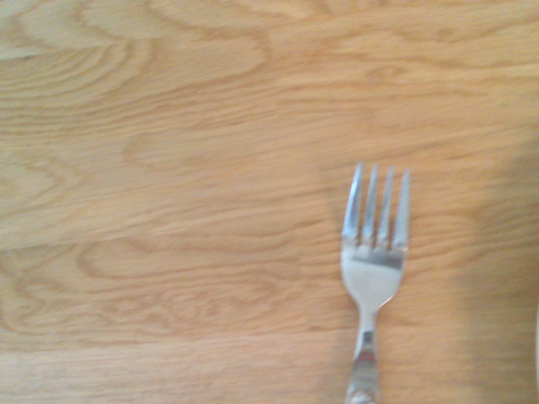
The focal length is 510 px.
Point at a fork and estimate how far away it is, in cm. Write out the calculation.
Pixel: (371, 265)
Edge pixels: (343, 282), (399, 285)
Size in the image = sqrt((399 - 343)^2 + (285 - 282)^2) = 56 px
Actual size ≈ 2.3 cm
Distance = focal length * actual size / size in the image = 510 * 2.3 / 56 = 20.9 cm
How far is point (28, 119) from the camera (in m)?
0.255
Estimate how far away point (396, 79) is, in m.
0.232
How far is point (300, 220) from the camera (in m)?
0.230
